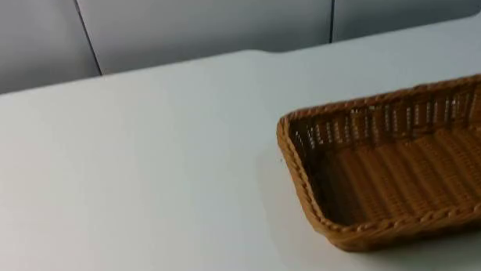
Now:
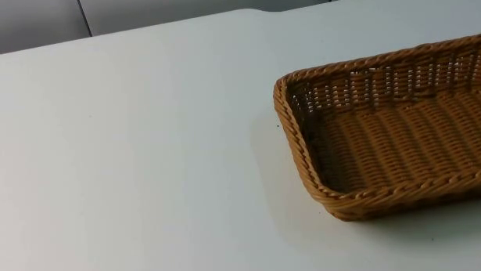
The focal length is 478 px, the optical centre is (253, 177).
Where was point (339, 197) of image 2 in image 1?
[341, 230]
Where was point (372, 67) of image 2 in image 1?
[372, 106]
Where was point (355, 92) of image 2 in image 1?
[355, 129]
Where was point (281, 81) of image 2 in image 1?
[284, 119]
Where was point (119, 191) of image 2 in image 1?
[126, 224]
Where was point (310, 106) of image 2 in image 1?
[312, 142]
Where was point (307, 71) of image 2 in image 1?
[309, 110]
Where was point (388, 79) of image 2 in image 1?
[387, 117]
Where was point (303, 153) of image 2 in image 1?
[305, 187]
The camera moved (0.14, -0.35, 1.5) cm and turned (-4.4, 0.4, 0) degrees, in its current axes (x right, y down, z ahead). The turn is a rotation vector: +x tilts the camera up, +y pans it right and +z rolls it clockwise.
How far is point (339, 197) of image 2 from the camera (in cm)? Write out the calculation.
In image 1: (341, 230)
Lens distortion: small
With the camera's turn undone = (341, 230) rotated by (4.4, -0.4, 0) degrees = (337, 193)
Shift in y = 193 − 197 = -4 px, too small to triangulate
Depth ≈ 42.5 cm
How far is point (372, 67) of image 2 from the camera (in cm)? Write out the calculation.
In image 1: (372, 106)
Lens distortion: small
With the camera's turn undone = (372, 106) rotated by (4.4, -0.4, 0) degrees = (370, 68)
Shift in x = 370 − 372 = -2 px, too small to triangulate
Depth ≈ 54.7 cm
